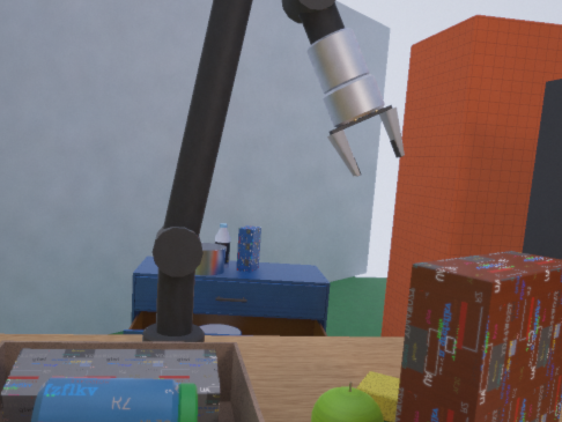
farthest of the spot at pixel (515, 306) and the spot at pixel (412, 102): The spot at pixel (412, 102).
farthest of the spot at pixel (328, 63) and the box at pixel (480, 377): The spot at pixel (328, 63).
farthest of the spot at pixel (512, 301) and the spot at pixel (76, 360): The spot at pixel (76, 360).
farthest of the spot at pixel (64, 53) and the spot at pixel (205, 131): The spot at pixel (64, 53).
